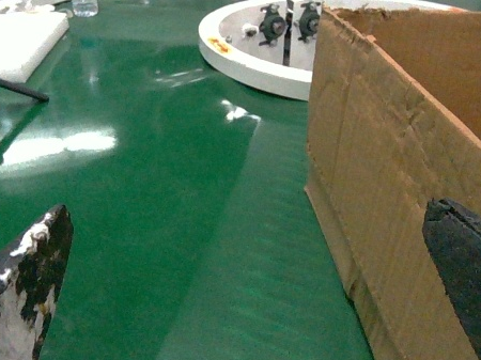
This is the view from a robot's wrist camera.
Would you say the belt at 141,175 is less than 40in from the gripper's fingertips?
Yes.
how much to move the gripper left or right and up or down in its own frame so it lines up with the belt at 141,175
Left: 3.8in, then down: 9.6in.
